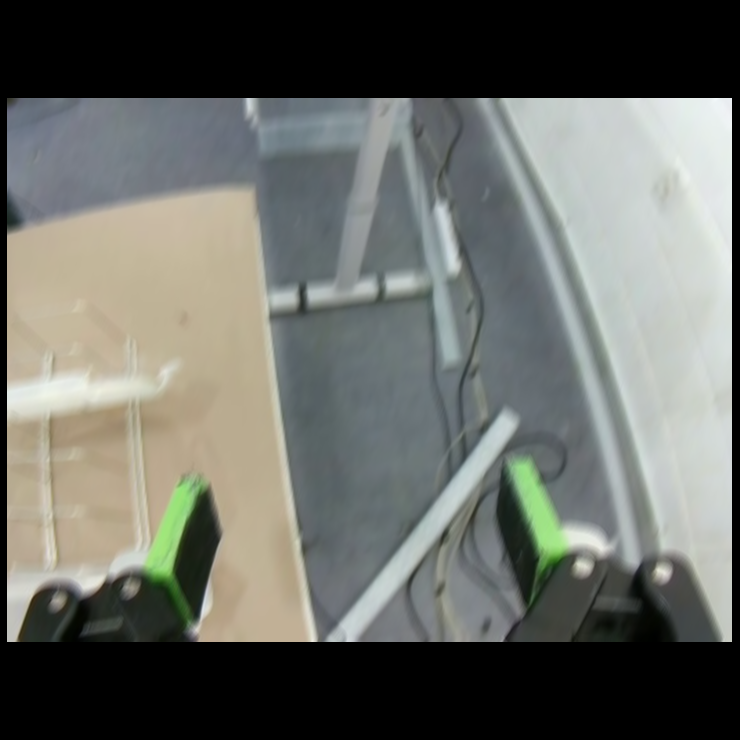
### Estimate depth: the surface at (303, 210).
It's about 4.9 ft away.

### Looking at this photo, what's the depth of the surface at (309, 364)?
That's 4.5 ft.

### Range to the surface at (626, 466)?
About 4.4 ft from the camera.

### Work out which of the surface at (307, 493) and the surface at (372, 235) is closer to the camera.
It's the surface at (307, 493).

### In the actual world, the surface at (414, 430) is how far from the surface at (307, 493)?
They're about 1.1 ft apart.

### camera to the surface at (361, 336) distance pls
4.6 ft or so.

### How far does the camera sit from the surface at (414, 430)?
I'd estimate 4.4 ft.

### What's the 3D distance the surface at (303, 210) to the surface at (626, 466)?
Straight line: 4.1 ft.

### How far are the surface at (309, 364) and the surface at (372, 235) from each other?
1.5 ft

